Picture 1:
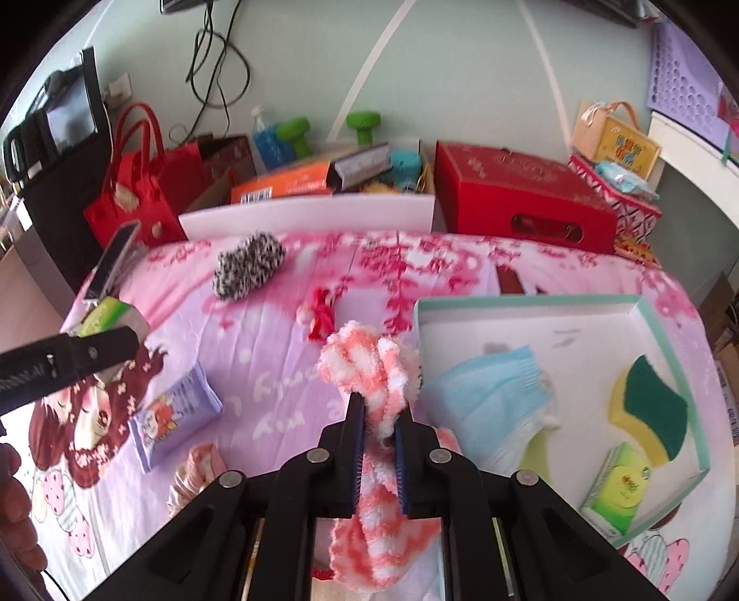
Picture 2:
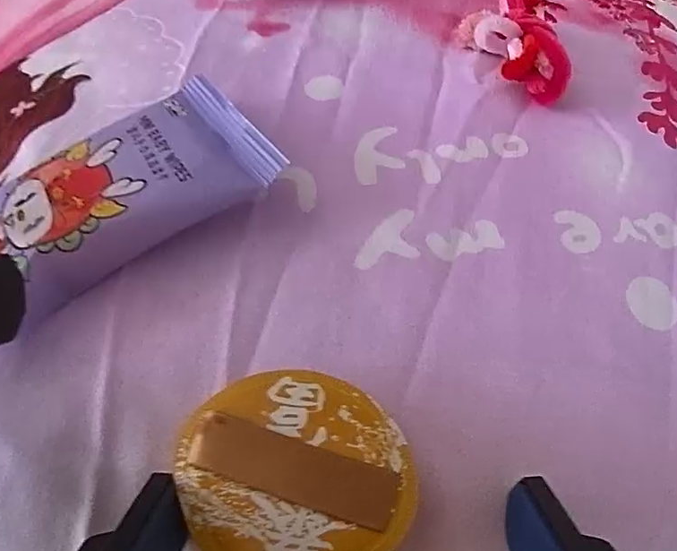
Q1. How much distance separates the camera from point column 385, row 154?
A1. 0.18 metres

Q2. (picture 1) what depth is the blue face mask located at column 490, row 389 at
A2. 0.15 metres

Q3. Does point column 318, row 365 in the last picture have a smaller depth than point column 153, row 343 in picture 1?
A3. Yep

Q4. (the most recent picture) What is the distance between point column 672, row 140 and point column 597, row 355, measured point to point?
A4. 0.11 metres

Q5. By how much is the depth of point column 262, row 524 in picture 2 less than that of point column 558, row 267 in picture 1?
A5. 0.21 metres

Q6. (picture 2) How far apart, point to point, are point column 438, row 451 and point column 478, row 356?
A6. 0.03 metres

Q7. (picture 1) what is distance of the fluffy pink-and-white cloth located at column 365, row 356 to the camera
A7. 0.12 metres

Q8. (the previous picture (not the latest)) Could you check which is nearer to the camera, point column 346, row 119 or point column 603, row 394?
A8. Point column 603, row 394

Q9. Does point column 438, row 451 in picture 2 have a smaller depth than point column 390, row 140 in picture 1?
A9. Yep

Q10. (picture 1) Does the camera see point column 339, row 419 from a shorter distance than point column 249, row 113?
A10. Yep

